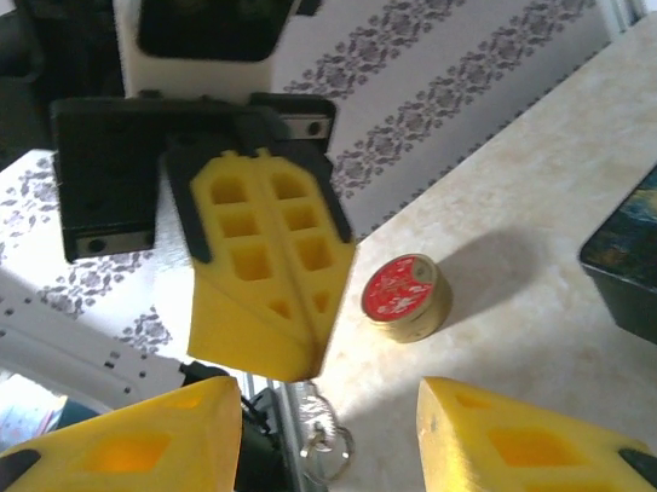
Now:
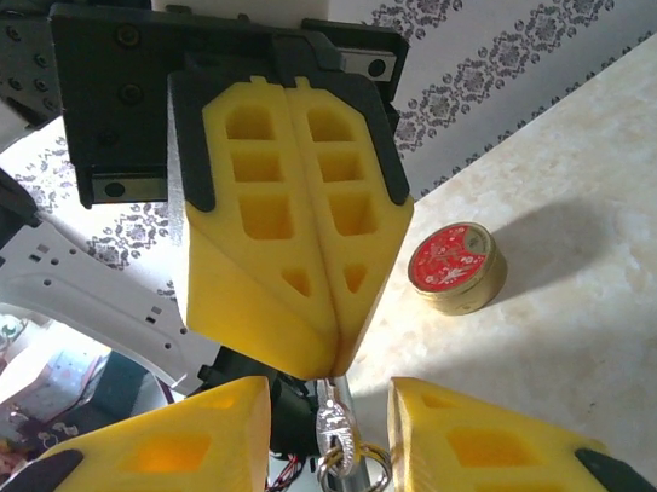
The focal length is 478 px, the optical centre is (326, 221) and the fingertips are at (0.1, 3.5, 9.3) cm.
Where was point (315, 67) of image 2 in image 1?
[270, 138]
